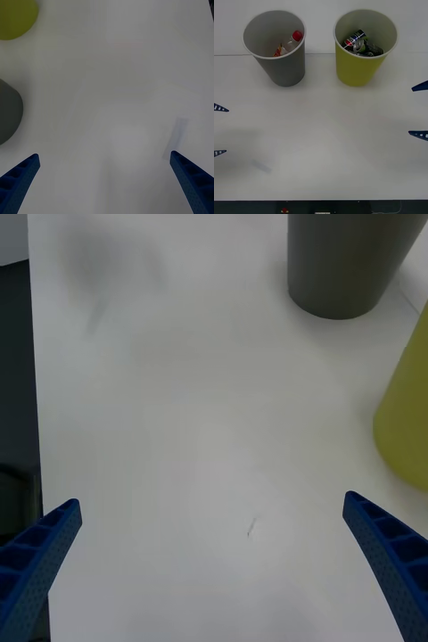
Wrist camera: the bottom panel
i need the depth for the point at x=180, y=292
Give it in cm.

~58.4 cm.

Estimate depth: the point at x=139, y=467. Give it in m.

~0.448 m.

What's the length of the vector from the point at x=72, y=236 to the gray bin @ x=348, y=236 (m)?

~0.538 m.

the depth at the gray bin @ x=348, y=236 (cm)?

~39.6 cm.

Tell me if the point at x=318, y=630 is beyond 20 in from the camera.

No.

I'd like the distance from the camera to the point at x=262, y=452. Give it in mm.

~452 mm.

